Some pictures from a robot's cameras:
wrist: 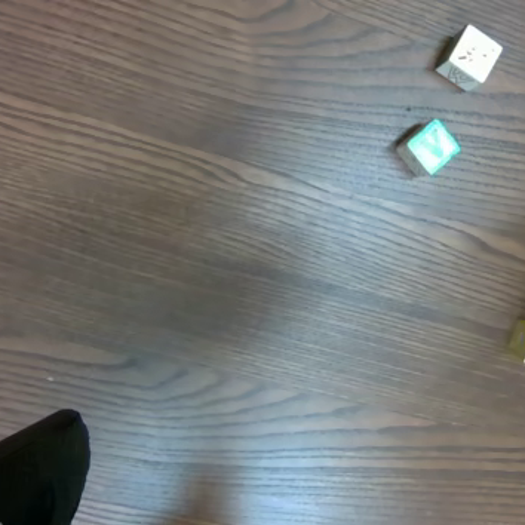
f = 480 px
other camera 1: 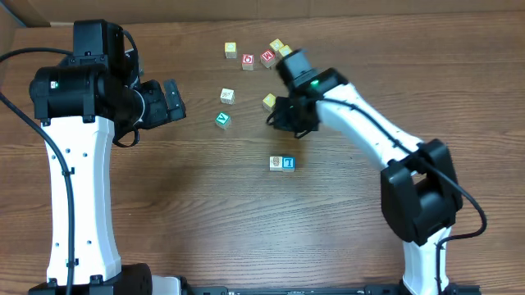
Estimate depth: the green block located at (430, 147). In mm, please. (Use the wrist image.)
approx. 341 mm
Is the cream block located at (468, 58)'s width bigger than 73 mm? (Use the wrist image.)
no
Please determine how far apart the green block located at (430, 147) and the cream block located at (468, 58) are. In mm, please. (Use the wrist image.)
approx. 67 mm
